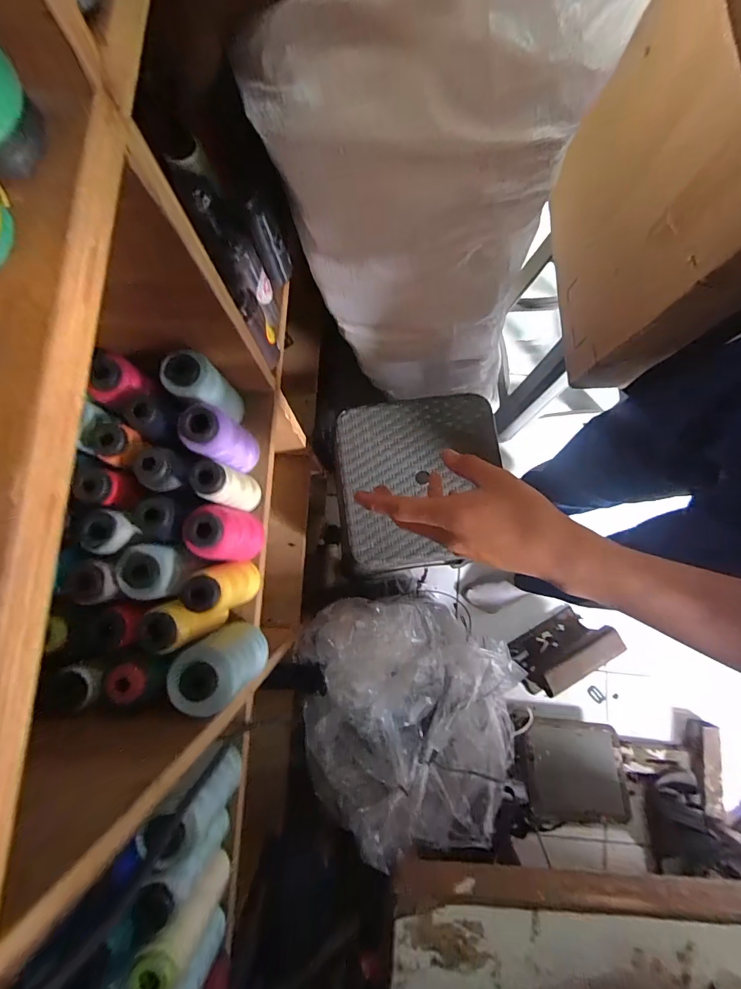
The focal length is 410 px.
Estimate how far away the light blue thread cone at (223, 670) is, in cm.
37.2
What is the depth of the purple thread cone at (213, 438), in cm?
40.4
